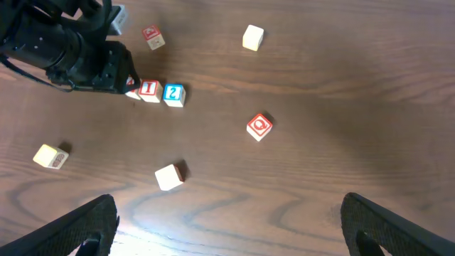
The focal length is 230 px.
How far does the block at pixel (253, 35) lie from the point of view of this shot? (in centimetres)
Its depth is about 42.1 cm.
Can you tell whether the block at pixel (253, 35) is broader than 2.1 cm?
Yes
